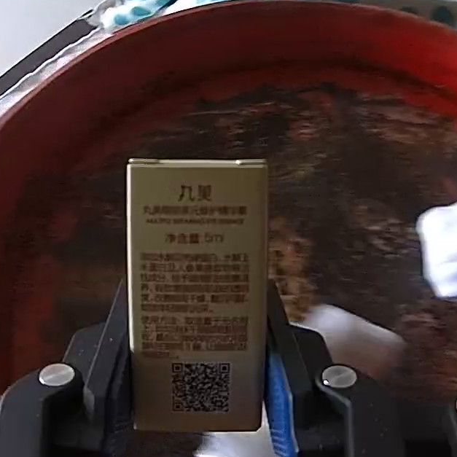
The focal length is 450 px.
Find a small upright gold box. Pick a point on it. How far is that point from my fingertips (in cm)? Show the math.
Where the fingertips would meet: at (196, 289), depth ≈ 13.1 cm
Small upright gold box: at (197, 288), depth ≈ 8.7 cm
Ahead = object depth - fingertip depth = 8.7 - 13.1 = -4.4 cm
Right of the fingertips ≈ 0.0 cm
Down from the fingertips ≈ -1.2 cm
Distance = √(ahead² + right² + down²) = √((-4.4)² + 0.0² + (-1.2)²) = 4.6 cm
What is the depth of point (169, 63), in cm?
25.4
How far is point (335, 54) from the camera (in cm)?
26.4
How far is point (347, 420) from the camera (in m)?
0.064
